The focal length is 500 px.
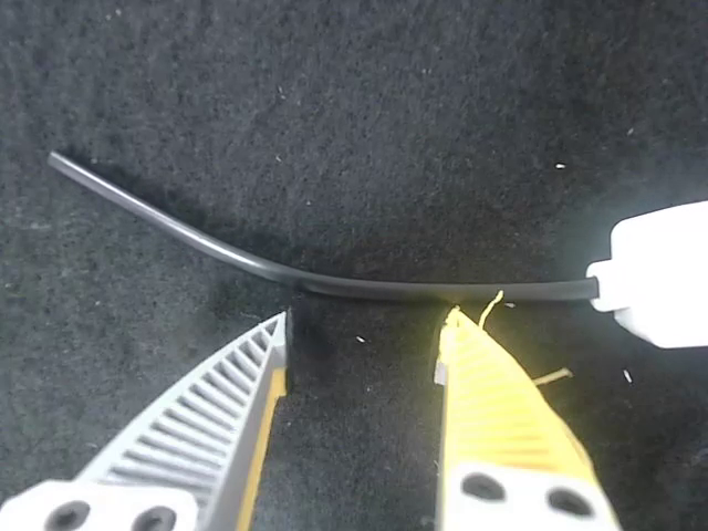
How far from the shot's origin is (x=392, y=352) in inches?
5.07

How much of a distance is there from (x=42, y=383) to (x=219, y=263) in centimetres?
5.5

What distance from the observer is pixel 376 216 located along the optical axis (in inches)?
4.83

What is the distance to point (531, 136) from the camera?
121 mm

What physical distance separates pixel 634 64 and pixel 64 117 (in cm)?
13.3

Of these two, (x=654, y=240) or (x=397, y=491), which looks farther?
(x=397, y=491)

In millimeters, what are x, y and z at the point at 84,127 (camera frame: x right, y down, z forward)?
(-59, -30, 117)

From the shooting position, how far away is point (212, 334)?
127 mm

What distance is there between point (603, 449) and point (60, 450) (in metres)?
0.143

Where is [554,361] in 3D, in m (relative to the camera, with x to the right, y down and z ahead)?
(0.055, 0.026, 0.130)

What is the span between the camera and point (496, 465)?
77 millimetres

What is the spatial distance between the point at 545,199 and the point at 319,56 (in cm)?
6.4

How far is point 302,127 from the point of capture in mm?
118

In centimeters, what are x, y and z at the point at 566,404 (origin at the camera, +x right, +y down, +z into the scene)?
(5.9, 3.8, 13.2)

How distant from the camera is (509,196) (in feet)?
0.403

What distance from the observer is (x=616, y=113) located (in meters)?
0.120

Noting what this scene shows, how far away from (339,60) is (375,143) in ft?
0.067

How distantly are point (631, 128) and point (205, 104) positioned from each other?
0.101m

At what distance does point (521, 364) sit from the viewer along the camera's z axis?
0.426ft
